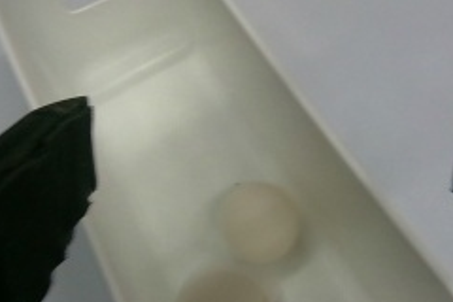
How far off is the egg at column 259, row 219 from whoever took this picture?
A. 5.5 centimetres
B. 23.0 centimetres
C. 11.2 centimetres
B
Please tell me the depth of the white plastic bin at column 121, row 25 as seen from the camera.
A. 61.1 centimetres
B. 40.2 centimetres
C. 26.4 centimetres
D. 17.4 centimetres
C
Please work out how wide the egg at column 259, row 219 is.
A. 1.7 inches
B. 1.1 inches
A
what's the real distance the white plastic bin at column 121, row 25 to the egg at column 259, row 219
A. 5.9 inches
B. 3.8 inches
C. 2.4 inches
A
